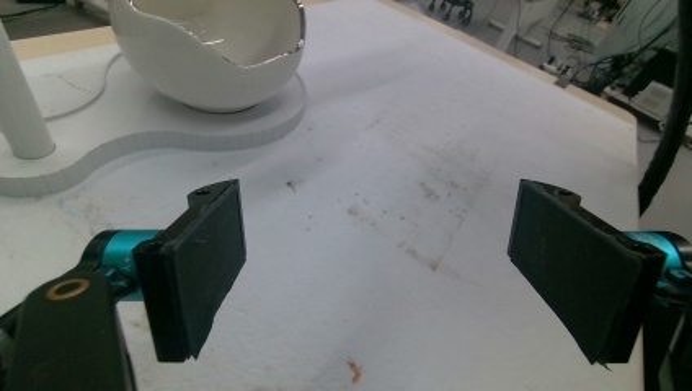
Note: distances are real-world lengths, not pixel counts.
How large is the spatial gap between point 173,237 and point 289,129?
0.249 m

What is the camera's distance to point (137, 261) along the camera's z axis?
68 millimetres

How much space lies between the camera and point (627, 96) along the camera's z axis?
2.573 m

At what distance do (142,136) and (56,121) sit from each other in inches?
2.17

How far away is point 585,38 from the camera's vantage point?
130.75 inches

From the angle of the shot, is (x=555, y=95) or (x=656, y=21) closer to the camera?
(x=555, y=95)

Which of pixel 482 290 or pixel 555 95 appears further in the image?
pixel 555 95

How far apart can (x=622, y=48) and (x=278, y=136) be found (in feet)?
11.819

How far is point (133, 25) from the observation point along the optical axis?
21.9 cm

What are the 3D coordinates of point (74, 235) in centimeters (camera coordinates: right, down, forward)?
(-15.5, 2.3, 20.0)

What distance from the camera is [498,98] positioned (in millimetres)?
474

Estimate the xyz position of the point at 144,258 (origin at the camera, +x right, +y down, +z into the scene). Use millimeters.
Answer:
(-39, 12, 68)

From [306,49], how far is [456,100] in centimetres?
19.7

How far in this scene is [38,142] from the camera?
21.3 centimetres

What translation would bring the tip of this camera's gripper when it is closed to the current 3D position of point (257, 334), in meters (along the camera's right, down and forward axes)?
(-0.057, 0.066, 0.073)

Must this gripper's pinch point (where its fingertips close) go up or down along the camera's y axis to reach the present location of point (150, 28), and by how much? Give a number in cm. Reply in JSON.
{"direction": "up", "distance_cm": 11.0}

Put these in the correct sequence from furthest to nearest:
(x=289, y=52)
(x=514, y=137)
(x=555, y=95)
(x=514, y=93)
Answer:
(x=555, y=95) > (x=514, y=93) > (x=514, y=137) > (x=289, y=52)

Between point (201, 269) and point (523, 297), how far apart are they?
0.771ft

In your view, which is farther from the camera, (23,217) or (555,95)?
(555,95)

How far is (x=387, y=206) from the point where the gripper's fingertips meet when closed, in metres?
0.165

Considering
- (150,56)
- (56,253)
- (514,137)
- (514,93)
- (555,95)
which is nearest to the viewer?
(56,253)

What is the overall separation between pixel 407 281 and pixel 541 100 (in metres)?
0.414

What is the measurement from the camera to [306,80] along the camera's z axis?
38.3cm

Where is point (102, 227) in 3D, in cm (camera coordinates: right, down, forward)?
(-14.4, 1.9, 20.8)

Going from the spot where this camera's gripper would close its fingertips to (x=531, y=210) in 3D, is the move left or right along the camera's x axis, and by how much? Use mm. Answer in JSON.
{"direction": "right", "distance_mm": 41}

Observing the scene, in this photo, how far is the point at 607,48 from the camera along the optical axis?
2.942 meters

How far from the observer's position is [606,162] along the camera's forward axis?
0.424 m
